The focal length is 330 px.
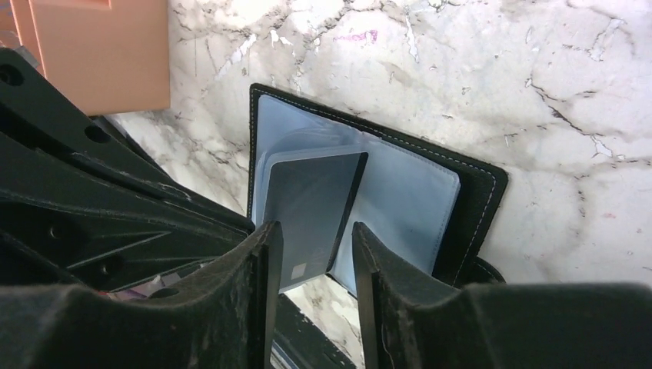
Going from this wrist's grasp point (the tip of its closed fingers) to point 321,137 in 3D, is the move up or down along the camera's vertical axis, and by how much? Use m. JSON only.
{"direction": "up", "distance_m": 0.045}

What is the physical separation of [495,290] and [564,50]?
112 millimetres

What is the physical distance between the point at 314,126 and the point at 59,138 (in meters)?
0.110

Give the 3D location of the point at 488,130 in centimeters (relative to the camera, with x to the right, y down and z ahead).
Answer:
(6.3, -2.2, 13.0)

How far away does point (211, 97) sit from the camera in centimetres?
25.9

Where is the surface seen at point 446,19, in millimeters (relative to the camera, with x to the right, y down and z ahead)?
(47, -66, 131)

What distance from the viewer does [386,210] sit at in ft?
0.534

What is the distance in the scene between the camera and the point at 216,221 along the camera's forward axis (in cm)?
14.7

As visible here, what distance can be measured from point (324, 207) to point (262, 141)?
7.2cm

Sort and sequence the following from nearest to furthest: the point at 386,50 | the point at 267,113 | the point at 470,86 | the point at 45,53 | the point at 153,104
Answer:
the point at 470,86 → the point at 386,50 → the point at 267,113 → the point at 45,53 → the point at 153,104

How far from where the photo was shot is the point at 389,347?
0.055m

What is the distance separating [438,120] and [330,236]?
0.082 metres

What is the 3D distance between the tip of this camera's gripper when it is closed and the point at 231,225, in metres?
0.038

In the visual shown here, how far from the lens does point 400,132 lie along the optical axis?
156 millimetres

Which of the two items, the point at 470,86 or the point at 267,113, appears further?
the point at 267,113

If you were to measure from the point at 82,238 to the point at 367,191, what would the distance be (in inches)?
5.25

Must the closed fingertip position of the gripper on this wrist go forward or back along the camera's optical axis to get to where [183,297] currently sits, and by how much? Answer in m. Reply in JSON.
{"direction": "back", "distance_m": 0.081}

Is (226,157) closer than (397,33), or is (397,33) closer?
(397,33)

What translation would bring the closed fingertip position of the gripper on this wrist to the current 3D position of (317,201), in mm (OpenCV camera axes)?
(0, -12, 12)

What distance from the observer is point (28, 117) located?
4.84 inches

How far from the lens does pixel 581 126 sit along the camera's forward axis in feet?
0.363

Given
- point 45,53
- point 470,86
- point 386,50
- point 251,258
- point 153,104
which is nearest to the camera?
point 251,258

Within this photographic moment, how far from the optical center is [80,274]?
0.491 ft

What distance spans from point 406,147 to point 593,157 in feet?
0.221

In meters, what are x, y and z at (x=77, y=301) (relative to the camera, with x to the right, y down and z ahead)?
(-0.025, 0.012, 0.033)

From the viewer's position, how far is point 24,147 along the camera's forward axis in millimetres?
119

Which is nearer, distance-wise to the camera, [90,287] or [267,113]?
[90,287]
